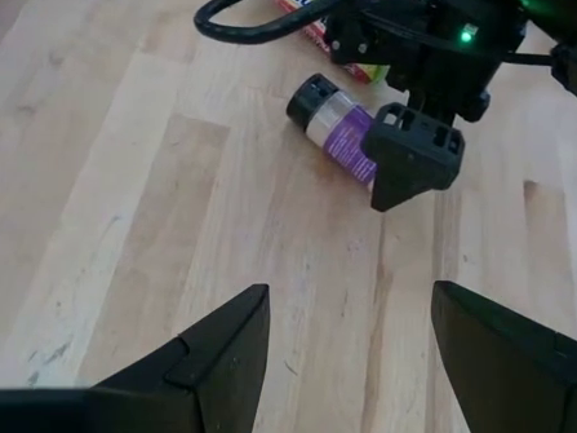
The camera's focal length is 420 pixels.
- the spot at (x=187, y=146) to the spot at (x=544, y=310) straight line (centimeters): 32.8
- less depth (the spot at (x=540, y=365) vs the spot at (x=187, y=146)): spot at (x=540, y=365)
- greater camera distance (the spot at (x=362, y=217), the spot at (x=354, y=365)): spot at (x=362, y=217)
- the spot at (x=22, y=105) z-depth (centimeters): 32.4
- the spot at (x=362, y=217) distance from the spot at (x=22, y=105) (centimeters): 27.5
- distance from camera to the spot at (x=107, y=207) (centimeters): 30.6
